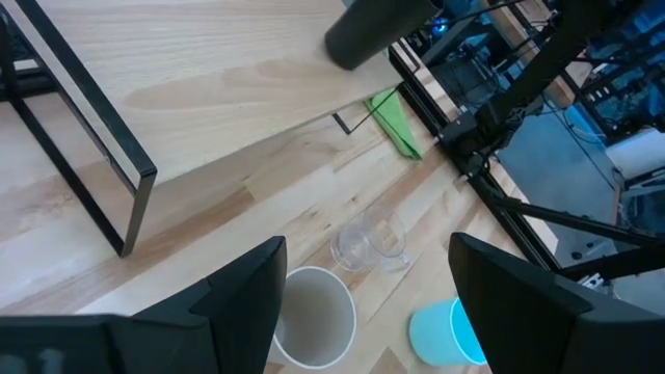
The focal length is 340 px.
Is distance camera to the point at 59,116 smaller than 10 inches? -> no
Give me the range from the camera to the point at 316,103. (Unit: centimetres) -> 38.0 centimetres
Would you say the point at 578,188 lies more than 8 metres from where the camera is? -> no
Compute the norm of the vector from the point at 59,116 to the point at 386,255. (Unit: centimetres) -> 46.0 centimetres
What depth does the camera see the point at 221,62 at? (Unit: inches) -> 12.9 inches
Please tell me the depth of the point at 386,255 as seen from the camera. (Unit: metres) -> 0.540 metres
